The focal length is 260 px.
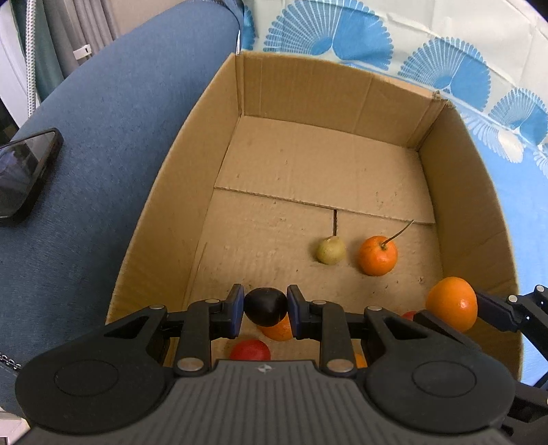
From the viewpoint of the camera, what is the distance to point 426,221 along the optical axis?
257 millimetres

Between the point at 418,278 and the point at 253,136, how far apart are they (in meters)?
0.256

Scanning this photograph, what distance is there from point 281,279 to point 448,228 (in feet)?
0.643

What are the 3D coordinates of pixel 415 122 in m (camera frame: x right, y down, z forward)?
(0.197, -0.141, 0.273)

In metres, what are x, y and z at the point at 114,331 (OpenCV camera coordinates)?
(-0.052, 0.035, 0.070)

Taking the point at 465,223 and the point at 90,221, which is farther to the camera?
the point at 465,223

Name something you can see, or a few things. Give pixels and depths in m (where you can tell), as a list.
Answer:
- dark purple plum [264,305]: 0.131 m
- black phone [24,171]
- open cardboard box [192,144]: 0.195 m
- small yellow-green pear [329,251]: 0.229 m
- blue chair cushion [86,171]: 0.148 m

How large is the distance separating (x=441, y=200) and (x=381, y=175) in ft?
0.275

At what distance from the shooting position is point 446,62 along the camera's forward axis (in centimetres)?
36.5

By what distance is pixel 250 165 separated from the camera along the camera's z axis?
0.939ft

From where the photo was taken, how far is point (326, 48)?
1.374 ft

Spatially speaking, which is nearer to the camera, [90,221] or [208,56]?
[90,221]

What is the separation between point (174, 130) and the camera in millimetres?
231

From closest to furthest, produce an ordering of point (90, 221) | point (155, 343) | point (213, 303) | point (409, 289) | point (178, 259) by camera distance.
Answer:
point (155, 343), point (213, 303), point (90, 221), point (178, 259), point (409, 289)

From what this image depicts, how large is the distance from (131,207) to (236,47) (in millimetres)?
389

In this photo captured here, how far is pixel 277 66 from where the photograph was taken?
25.7 cm

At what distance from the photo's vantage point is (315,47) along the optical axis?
41.9 centimetres

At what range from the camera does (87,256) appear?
14.2 centimetres
